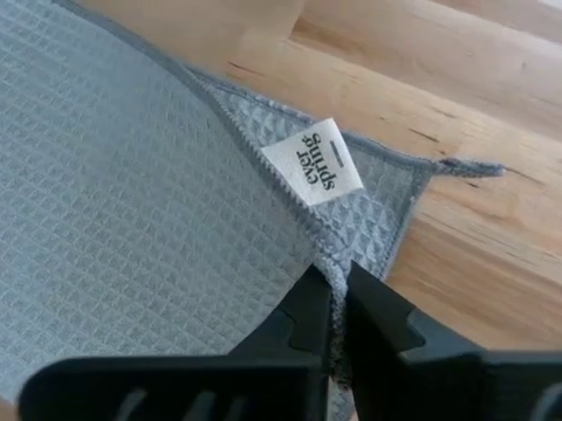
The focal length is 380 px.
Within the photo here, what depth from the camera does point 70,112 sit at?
19.3 centimetres

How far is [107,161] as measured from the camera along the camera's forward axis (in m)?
0.19

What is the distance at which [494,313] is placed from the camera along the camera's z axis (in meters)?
0.15

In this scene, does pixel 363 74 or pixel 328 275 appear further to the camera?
pixel 363 74

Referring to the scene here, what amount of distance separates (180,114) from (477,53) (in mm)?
143

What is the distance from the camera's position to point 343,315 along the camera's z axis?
8.8 cm

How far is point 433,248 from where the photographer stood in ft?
0.53

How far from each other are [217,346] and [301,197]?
7.4 cm

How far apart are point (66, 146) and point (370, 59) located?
0.15 m

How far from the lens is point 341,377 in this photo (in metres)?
0.09

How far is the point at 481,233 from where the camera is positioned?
0.526 feet

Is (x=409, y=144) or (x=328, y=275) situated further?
(x=409, y=144)

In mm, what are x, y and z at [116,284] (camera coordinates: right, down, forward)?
(-75, 34, 175)

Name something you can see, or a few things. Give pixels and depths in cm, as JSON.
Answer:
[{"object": "grey towel", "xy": [95, 200], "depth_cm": 18.4}, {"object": "white tag", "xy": [317, 163], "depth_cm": 16.8}]

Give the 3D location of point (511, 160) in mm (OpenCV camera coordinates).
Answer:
(103, -22, 163)

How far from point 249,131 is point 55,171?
9.8 centimetres

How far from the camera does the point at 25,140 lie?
7.66 inches

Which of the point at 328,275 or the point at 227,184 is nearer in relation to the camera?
the point at 328,275
